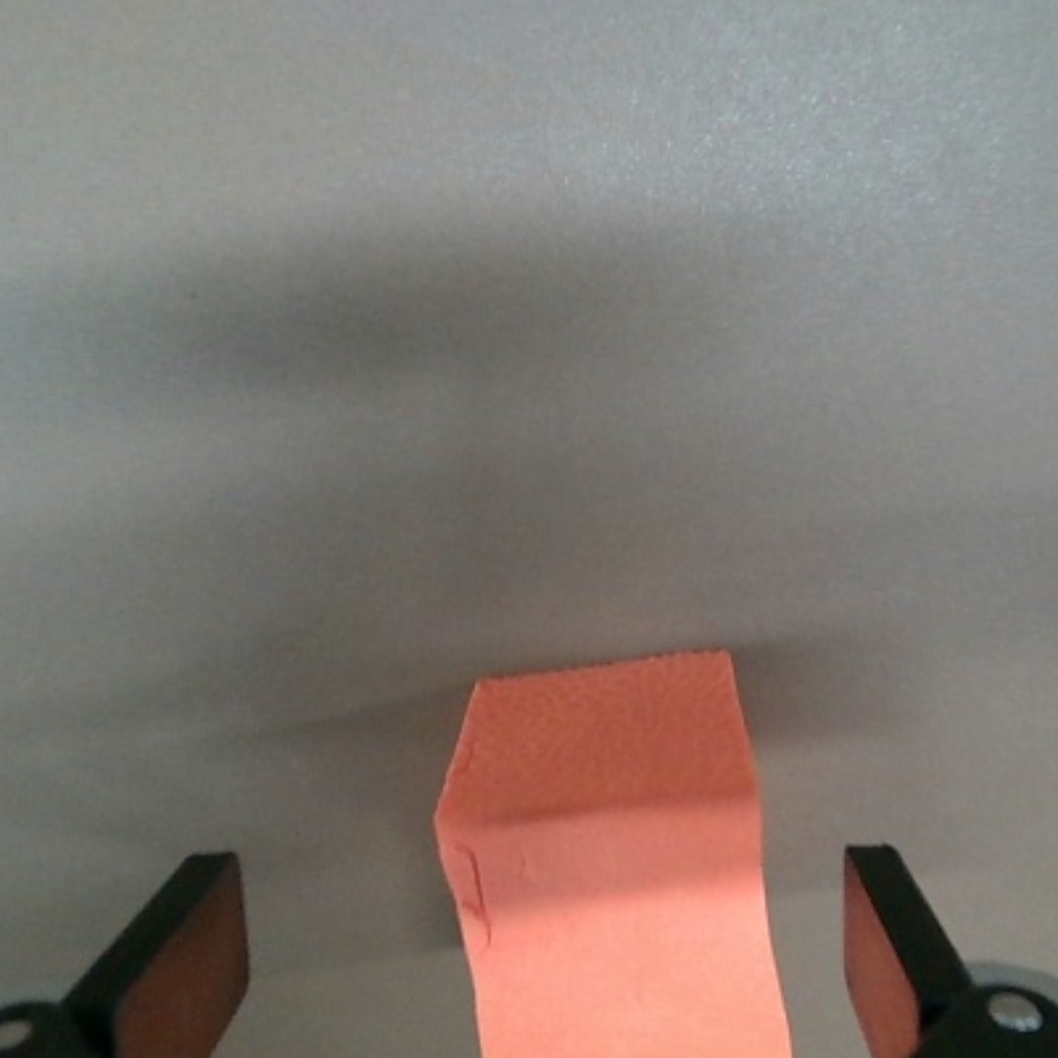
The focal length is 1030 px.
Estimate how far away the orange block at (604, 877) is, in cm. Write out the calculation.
Physical size ≈ 5.4 cm
Endpoints: (456, 896), (762, 857)
Size in pixels = √((762 - 456)² + (896 - 857)²) = 308 px
Depth = focal length · physical size / size in pixels = 1030 · 5.4 / 308 = 18.1 cm
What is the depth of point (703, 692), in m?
0.213
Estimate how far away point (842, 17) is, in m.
0.198
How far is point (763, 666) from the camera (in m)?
0.233
